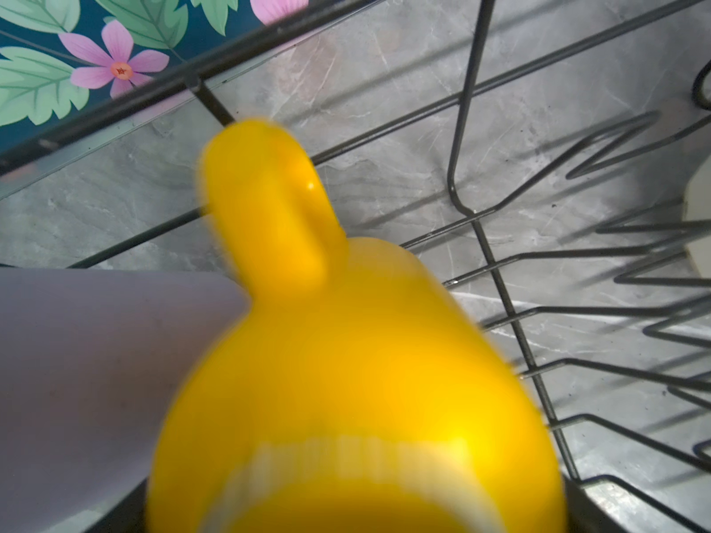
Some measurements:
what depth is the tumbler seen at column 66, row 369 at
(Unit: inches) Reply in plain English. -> The range from the camera to the tumbler seen at column 66, row 369 is 2.9 inches.
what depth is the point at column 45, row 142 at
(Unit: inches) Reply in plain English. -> The range from the camera to the point at column 45, row 142 is 3.2 inches.
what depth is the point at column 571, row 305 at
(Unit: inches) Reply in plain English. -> The range from the camera to the point at column 571, row 305 is 6.5 inches.
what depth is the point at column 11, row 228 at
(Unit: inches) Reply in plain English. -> The range from the camera to the point at column 11, row 228 is 8.7 inches.
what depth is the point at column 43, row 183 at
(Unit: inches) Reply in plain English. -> The range from the camera to the point at column 43, row 183 is 8.7 inches.
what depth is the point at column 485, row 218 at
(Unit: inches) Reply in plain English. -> The range from the camera to the point at column 485, row 218 is 6.9 inches.
